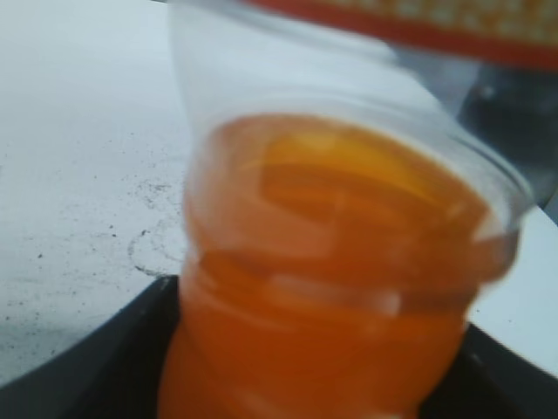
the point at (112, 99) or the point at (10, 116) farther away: point at (112, 99)
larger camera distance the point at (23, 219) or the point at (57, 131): point at (57, 131)
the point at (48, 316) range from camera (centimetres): 13
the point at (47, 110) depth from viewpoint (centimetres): 24
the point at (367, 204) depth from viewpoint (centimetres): 23
